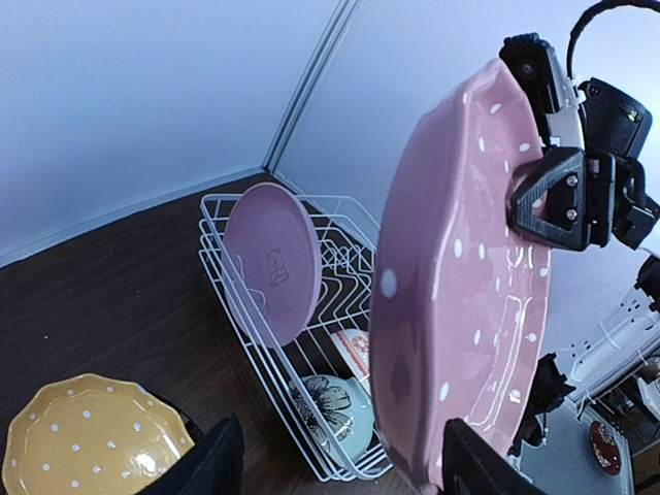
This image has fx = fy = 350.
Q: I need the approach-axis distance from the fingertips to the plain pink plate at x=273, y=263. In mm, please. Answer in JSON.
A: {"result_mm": 318}
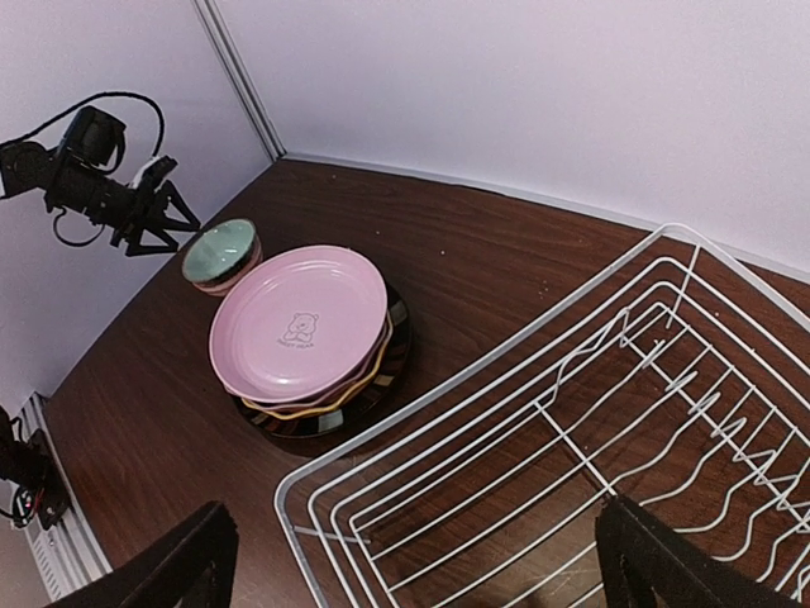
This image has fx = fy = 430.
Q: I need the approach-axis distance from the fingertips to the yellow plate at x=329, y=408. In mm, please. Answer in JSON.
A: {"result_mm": 255}
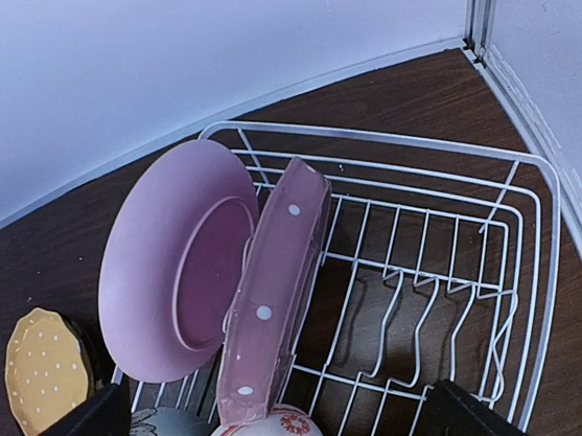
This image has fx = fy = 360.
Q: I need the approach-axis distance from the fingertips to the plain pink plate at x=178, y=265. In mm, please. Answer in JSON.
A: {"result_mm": 118}
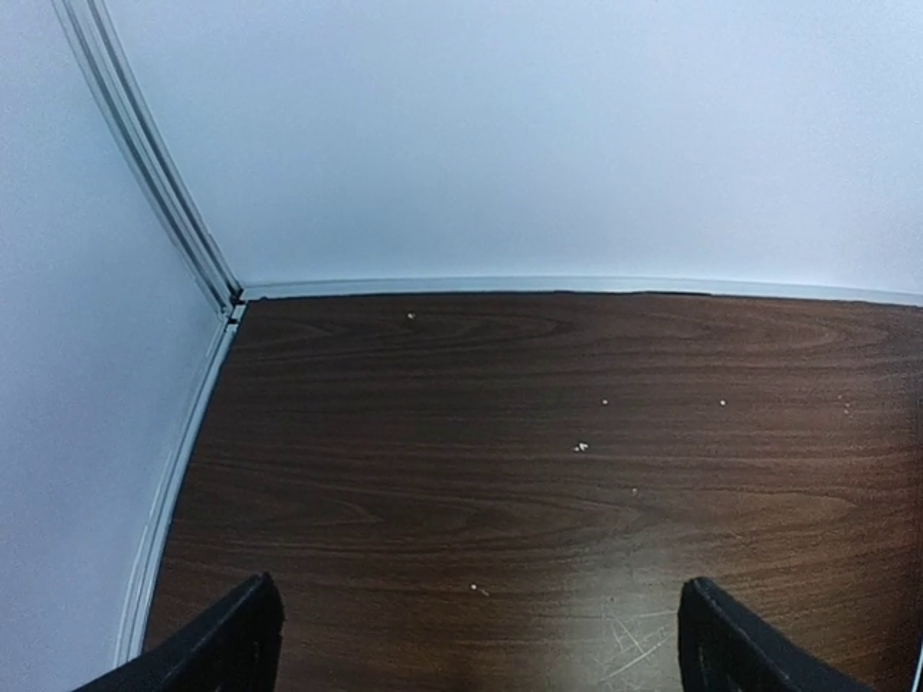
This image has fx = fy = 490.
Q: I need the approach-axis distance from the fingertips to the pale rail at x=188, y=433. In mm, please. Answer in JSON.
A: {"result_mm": 286}
